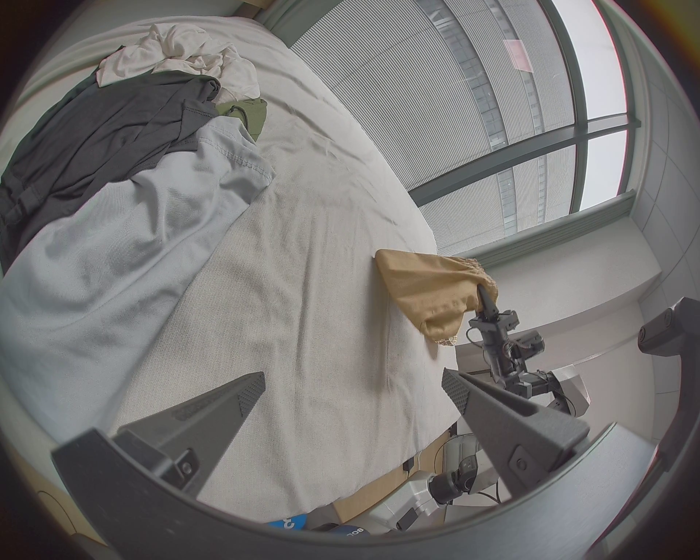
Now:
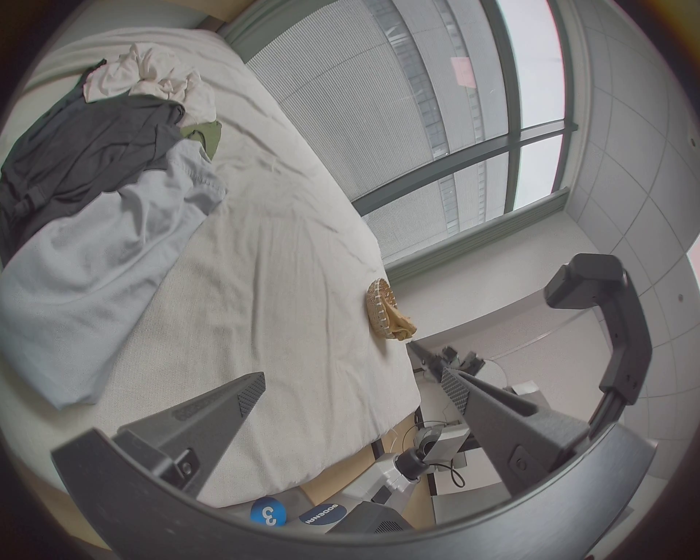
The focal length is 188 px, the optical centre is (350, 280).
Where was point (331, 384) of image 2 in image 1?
[380, 402]
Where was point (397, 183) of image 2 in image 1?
[458, 171]
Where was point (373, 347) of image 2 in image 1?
[426, 356]
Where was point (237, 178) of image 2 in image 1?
[286, 161]
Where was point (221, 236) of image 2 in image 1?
[266, 229]
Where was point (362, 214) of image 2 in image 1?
[419, 205]
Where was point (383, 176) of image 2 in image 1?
[443, 164]
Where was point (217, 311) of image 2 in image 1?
[257, 323]
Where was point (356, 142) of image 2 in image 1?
[414, 126]
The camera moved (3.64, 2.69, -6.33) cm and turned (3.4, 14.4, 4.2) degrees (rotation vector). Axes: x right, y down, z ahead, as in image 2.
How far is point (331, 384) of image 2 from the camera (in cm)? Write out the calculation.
Same point in image 1: (380, 402)
Lens distortion: too large to triangulate
Depth: about 38.8 cm
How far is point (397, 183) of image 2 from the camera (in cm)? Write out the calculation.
Same point in image 1: (458, 171)
Lens distortion: too large to triangulate
Depth: about 144.3 cm
